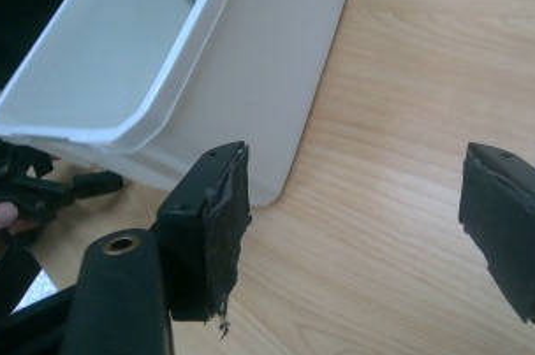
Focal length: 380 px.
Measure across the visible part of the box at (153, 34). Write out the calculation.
Actual size ≈ 20.4 cm
Edge pixels: (62, 5), (315, 86)
Size in the image = sqrt((315 - 62)^2 + (86 - 5)^2) = 266 px
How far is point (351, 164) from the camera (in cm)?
25.8
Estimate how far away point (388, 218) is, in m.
0.230
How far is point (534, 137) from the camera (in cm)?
21.1
